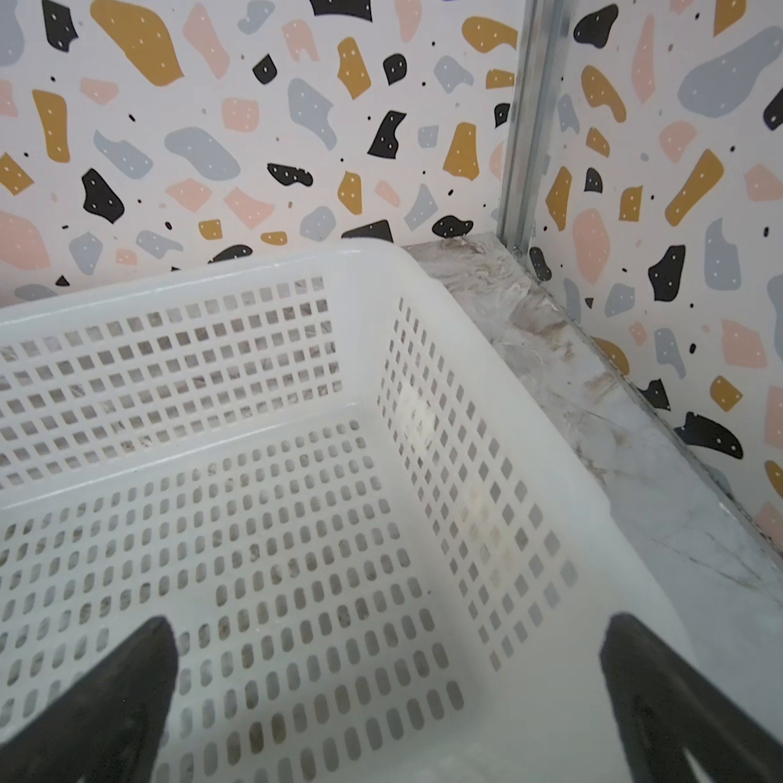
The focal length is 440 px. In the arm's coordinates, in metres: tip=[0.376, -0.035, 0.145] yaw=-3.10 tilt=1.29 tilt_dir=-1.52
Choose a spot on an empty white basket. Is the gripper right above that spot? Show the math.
Empty white basket: at (453, 318)
Spot straight below the gripper: (404, 761)
Gap right in the image: about 0.026 m
Gap up in the image: about 0.139 m
Image right, in the arm's axes = (cos(yaw), sin(yaw)) = (cos(-3.10), sin(-3.10)) = (-0.999, -0.042)
Image up, in the arm's axes = (-sin(yaw), cos(yaw)) = (0.042, -0.999)
Move = gap right * image right + gap up * image up = 0.026 * (-0.999, -0.042) + 0.139 * (0.042, -0.999) = (-0.020, -0.140) m
New position = tip + move = (0.376, -0.035) + (-0.020, -0.140) = (0.356, -0.175) m
Length of the move = sqrt((-0.020)^2 + (-0.140)^2) = 0.141 m
Lined up (within 0.02 m)? 0.141 >= 0.02, so no
